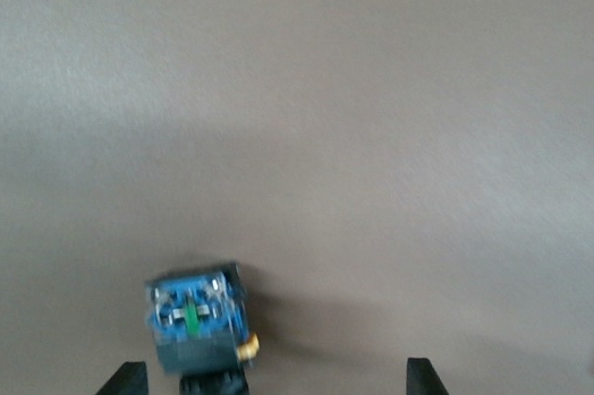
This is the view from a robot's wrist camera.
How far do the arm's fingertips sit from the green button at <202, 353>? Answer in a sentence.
Right now, the green button at <202, 353> is 3.6 cm from the gripper tips.
